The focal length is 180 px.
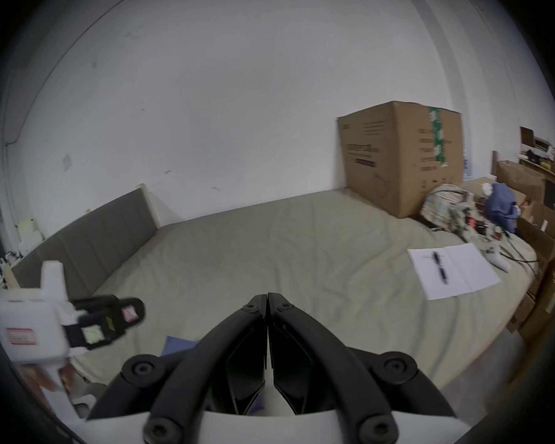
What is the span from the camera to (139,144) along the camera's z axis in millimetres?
989

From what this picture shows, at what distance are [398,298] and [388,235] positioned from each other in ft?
0.98

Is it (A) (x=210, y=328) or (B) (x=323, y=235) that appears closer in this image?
(A) (x=210, y=328)

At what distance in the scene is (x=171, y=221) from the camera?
1256 mm

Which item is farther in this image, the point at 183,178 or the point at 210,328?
the point at 183,178

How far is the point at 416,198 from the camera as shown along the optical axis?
632 mm

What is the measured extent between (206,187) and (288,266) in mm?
906

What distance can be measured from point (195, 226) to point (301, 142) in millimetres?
878

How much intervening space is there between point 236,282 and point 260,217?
0.51m

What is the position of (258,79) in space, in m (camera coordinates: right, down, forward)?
(-0.112, -0.919, 0.897)

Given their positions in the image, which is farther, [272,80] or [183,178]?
[183,178]

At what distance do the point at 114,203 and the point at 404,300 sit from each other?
1.42 m

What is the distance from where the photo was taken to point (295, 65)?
86.2 cm

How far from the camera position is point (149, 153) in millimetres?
1031

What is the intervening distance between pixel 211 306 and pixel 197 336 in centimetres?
10.1

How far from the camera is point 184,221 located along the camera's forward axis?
1.21 m

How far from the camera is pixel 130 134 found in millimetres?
946

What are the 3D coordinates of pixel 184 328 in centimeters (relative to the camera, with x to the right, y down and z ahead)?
(-23.9, 28.1, 36.9)

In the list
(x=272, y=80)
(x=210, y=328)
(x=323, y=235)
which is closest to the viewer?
(x=210, y=328)

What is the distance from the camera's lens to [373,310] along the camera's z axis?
0.34 metres

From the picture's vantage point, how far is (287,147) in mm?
1103

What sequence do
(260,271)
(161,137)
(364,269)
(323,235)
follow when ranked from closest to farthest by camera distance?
(364,269)
(260,271)
(323,235)
(161,137)

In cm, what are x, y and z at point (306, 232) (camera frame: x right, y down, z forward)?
(12.0, 4.4, 72.4)
